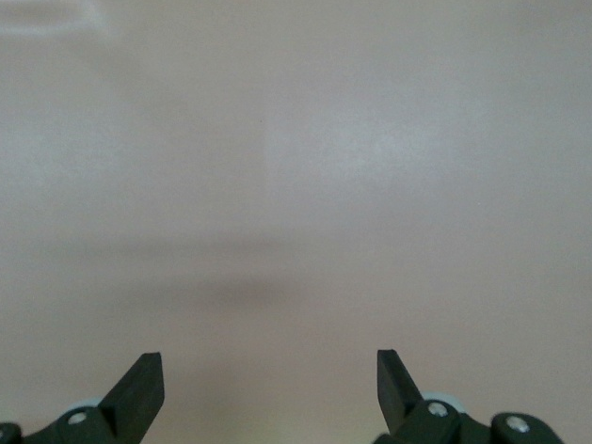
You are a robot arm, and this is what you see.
Compute the depth of pixel (443, 319) in camera coordinates. (in centimetres) Format: JSON
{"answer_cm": 67.8}

Checking: how far is pixel (33, 182) from my camera right now, in centimetres? Format: JSON
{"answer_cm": 69.2}

In this picture, how far from the camera is pixel (369, 224), in centimetres? Format: JSON
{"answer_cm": 66.7}

